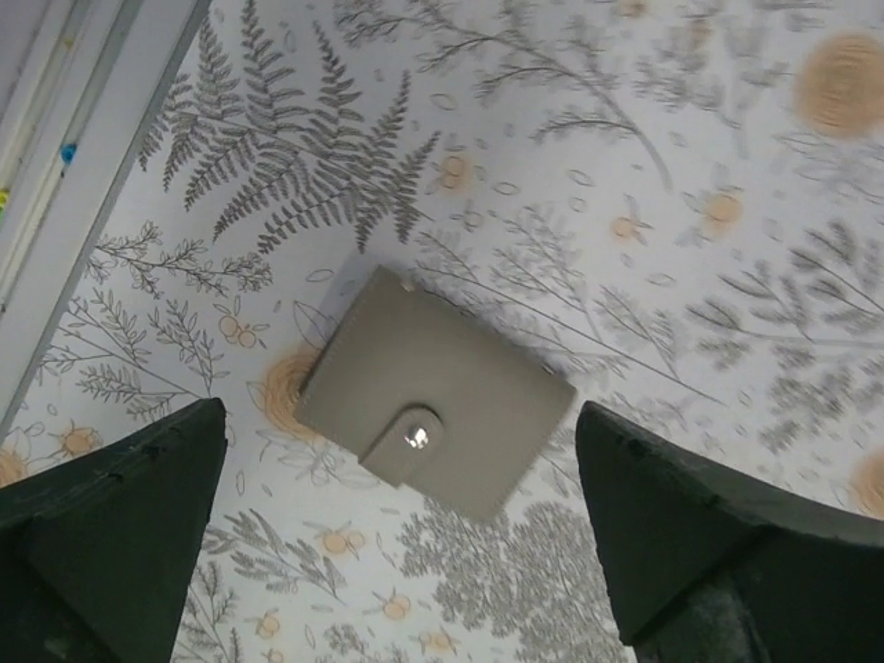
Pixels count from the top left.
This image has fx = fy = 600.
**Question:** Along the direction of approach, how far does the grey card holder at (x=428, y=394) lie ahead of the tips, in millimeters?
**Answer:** 69 millimeters

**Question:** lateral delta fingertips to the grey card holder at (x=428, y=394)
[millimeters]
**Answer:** Right 13 millimeters

